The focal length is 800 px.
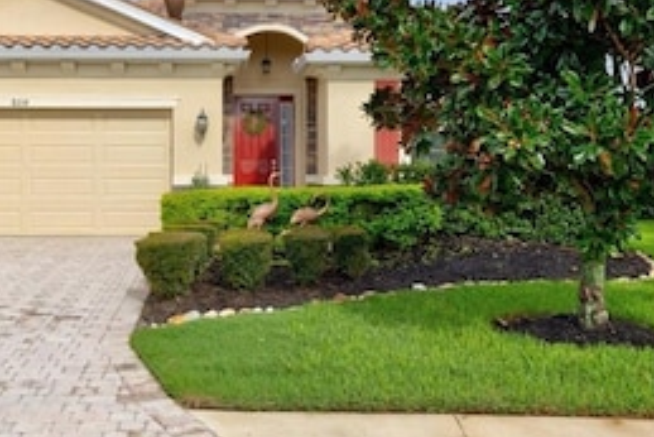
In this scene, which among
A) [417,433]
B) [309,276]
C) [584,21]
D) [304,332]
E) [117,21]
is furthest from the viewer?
[117,21]

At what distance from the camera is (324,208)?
477 inches

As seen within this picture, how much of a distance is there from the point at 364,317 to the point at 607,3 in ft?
12.2

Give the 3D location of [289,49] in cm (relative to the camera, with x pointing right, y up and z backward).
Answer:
(-92, 387, -1808)

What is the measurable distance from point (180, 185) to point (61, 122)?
2.70 meters

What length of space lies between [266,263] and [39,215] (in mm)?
7470

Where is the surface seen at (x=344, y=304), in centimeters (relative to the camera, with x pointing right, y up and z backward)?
(15, -93, -902)

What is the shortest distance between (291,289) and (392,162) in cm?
695

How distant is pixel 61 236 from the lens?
15460 mm

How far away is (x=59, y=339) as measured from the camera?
7737mm

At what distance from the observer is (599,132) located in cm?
625

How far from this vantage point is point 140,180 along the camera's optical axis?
15696mm

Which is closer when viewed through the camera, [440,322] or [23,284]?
[440,322]

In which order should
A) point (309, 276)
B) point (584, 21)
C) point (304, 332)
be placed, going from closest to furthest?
point (584, 21) < point (304, 332) < point (309, 276)

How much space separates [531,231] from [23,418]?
9.37 meters

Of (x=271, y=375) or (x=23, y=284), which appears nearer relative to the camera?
(x=271, y=375)

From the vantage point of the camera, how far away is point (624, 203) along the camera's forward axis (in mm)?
6922

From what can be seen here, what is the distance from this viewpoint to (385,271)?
11327 mm

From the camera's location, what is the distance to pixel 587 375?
6.55 meters

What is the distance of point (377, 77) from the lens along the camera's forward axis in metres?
16.9

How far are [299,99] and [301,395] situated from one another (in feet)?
41.6

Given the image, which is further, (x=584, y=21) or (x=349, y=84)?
(x=349, y=84)

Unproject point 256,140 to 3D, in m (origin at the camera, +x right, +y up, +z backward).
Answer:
(-1.66, 1.79, -18.03)
